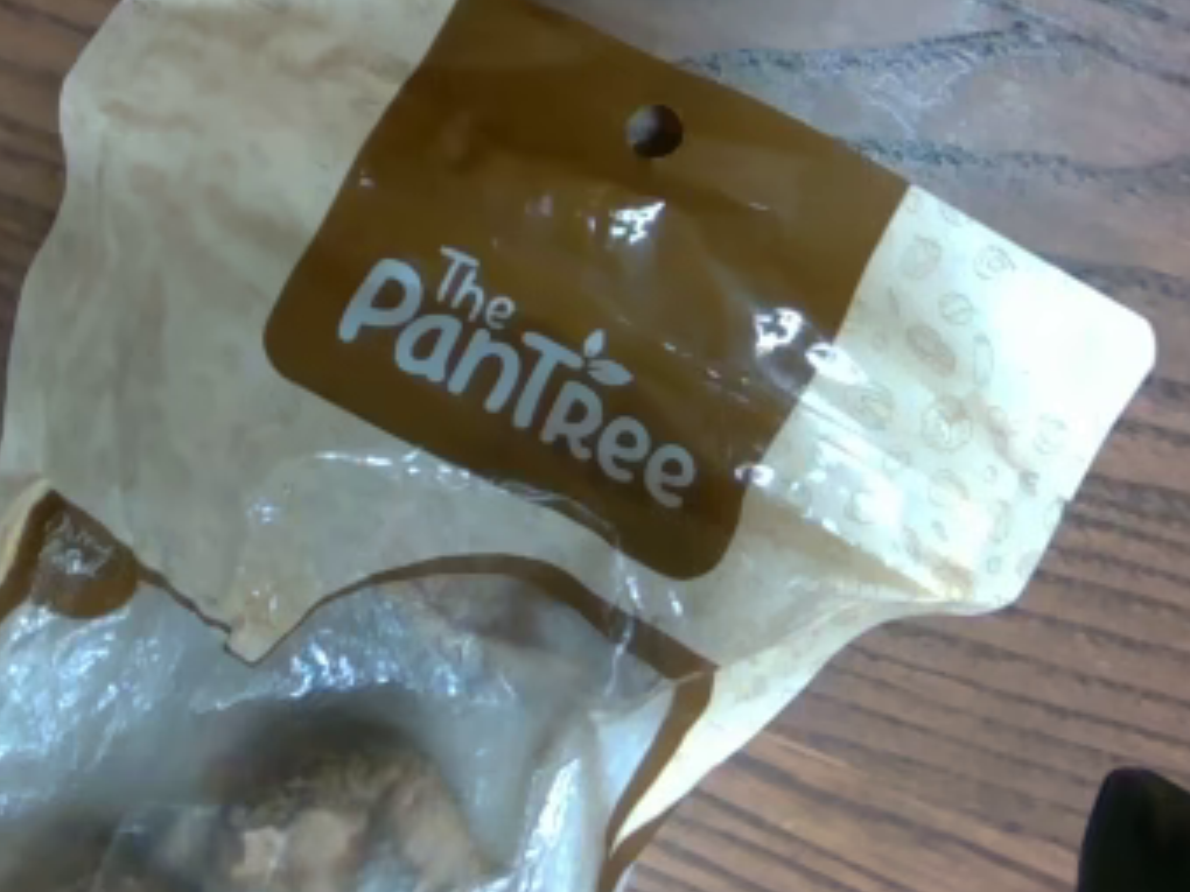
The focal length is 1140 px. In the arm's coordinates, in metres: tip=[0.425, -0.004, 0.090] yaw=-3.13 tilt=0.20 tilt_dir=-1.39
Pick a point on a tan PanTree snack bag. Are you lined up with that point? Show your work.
Tan PanTree snack bag: pixel (544, 404)
Spot straight below the gripper: (482, 548)
Error right in the image ≈ 0.008 m
Error up in the image ≈ 0.021 m
Image right, in the arm's axes = (cos(yaw), sin(yaw)) = (cos(-3.13), sin(-3.13)) = (-1.000, -0.012)
Image up, in the arm's axes = (-sin(yaw), cos(yaw)) = (0.012, -1.000)
Move = error right × image right + error up × image up = 0.008 × (-1.000, -0.012) + 0.021 × (0.012, -1.000) = (-0.008, -0.021) m
Target = tip + move = (0.425, -0.004) + (-0.008, -0.021) = (0.417, -0.025) m
Length of the move = √((-0.008)² + (-0.021)²) = 0.022 m
Lined up (within 0.02 m)? 0.022 ≥ 0.02, so no
